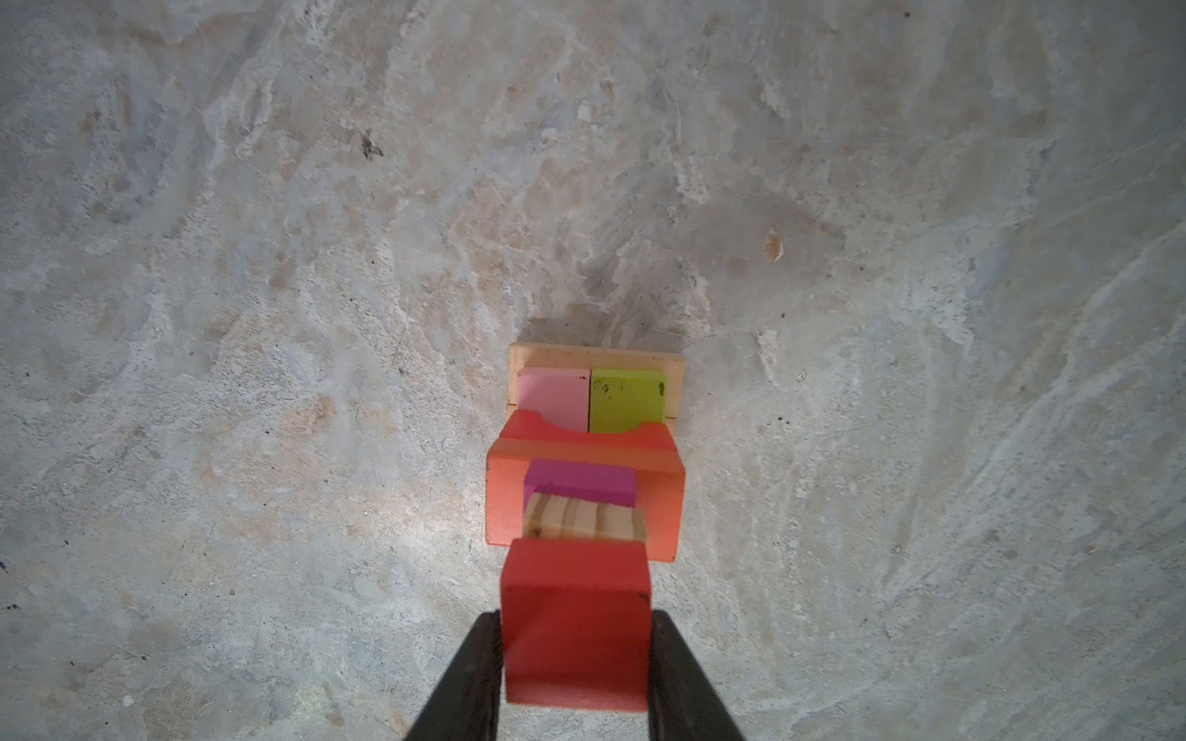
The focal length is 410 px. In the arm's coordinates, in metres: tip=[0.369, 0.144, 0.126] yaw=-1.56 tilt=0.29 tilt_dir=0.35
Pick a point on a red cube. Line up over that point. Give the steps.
Red cube: pixel (575, 616)
Going straight down, the gripper lands at: (567, 638)
Error right in the picture ≈ 0.002 m
Error up in the picture ≈ 0.012 m
Picture right, in the arm's axes = (cos(yaw), sin(yaw)) = (cos(-1.56), sin(-1.56)) = (0.011, -1.000)
Picture up, in the arm's axes = (-sin(yaw), cos(yaw)) = (1.000, 0.011)
Move = error right × picture right + error up × picture up = 0.002 × (0.011, -1.000) + 0.012 × (1.000, 0.011) = (0.012, -0.002) m
Goal = tip + move = (0.369, 0.144) + (0.012, -0.002) = (0.381, 0.142) m
Distance to move = √(0.012² + (-0.002)²) = 0.012 m
Lined up before the move (within 0.02 m)? 0.012 < 0.02, so yes
